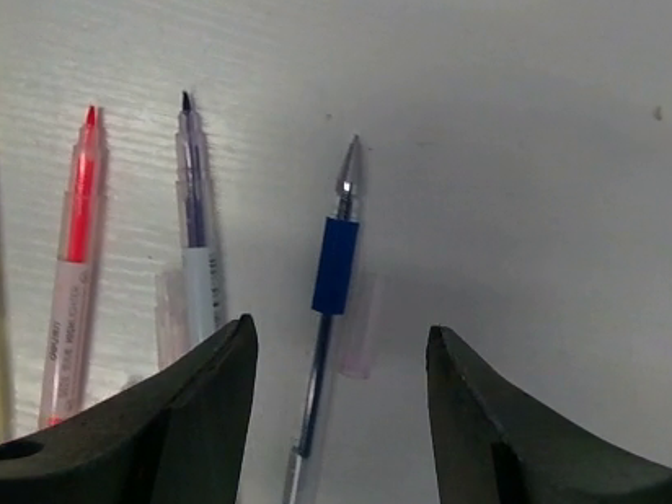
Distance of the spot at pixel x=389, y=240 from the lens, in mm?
About 203 mm.

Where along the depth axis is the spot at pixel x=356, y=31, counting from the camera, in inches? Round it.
About 8 in.

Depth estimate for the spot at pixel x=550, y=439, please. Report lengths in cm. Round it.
About 8 cm.

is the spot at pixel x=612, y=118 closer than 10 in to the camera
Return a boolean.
True

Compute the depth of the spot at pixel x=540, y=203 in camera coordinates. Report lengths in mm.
About 205 mm.

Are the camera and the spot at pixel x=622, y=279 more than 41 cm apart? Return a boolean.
False

